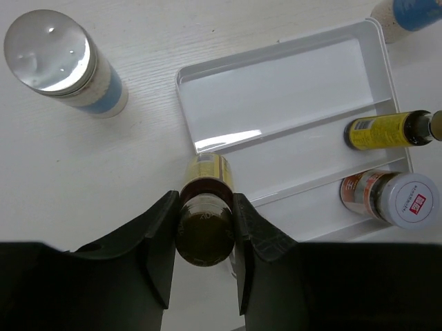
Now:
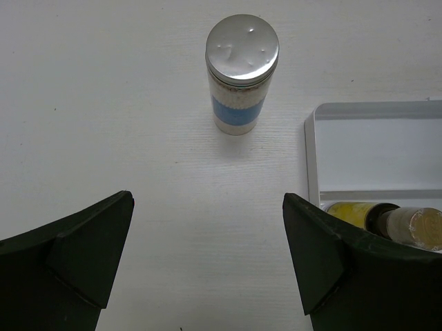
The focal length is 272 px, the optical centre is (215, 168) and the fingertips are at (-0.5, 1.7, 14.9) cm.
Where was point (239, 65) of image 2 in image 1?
[50, 74]
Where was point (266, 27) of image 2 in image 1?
[68, 21]
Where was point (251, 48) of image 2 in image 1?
[58, 52]
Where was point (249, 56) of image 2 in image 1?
[59, 61]
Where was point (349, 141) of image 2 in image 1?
[220, 96]
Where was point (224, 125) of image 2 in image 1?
[92, 113]
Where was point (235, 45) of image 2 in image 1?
[38, 51]
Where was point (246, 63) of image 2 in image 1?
[57, 70]
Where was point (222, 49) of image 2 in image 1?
[25, 60]
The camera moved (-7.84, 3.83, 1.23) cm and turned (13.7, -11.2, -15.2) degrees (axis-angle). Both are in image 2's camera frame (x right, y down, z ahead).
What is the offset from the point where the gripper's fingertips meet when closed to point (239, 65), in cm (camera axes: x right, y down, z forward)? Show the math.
In image 1: (50, 74)
Lens distortion: small
Corrected for the turn = (50, 74) rotated by (-13.7, 11.2, 15.2) degrees = (140, 119)
Parallax in x = 140 - 239 = -99 px
Pixels from centre = 140 - 215 = -75 px
Depth = (focal length * move right - pixels from centre * move ahead) / parallax = (272 * (-7.84) - (-75) * 1.23) / (-99) = (-2132.48 - (-92.25)) / (-99) = -2040.23 / (-99) = 20.6 cm
Right of the camera = (x - centre x) * depth / focal length = (239 - 215) * 20.6 / 272 = 1.8 cm
Down from the camera = (y - centre y) * depth / focal length = (65 - 168) * 20.6 / 272 = -7.8 cm
Offset = (right, down, depth) - fingertips = (1.8, -7.8, 20.6) - (-0.5, 1.7, 14.9) = (2.3, -9.5, 5.7) cm
Would the fingertips close on that exact spot? no
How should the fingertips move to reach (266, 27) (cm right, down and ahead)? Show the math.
In image 1: (68, 21)
Lens distortion: small
Corrected for the turn = (68, 21) rotated by (-13.7, 11.2, 15.2) degrees = (169, 82)
Parallax in x = 169 - 266 = -97 px
Pixels from centre = 169 - 215 = -46 px
Depth = (focal length * move right - pixels from centre * move ahead) / parallax = (272 * (-7.84) - (-46) * 1.23) / (-97) = (-2132.48 - (-56.58)) / (-97) = -2075.9 / (-97) = 21.4 cm
Right of the camera ≈ 4.0 cm
Down from the camera ≈ -11.3 cm
Offset = (right, down, depth) - fingertips = (4.0, -11.3, 21.4) - (-0.5, 1.7, 14.9) = (4.5, -13.0, 6.5) cm
Would the fingertips close on that exact spot? no
